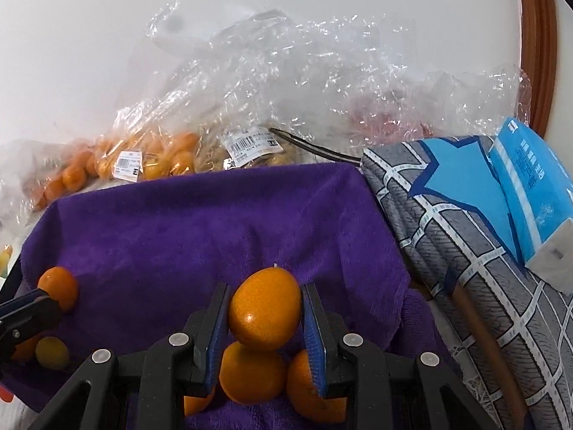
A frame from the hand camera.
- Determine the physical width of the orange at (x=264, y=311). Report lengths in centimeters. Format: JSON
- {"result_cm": 3.0}
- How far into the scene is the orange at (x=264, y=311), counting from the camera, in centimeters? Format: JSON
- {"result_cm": 9.9}
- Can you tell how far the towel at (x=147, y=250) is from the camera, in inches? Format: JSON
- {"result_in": 7.9}
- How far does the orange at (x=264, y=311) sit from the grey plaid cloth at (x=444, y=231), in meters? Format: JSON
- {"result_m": 0.108}
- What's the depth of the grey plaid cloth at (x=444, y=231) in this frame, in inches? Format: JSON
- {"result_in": 4.7}
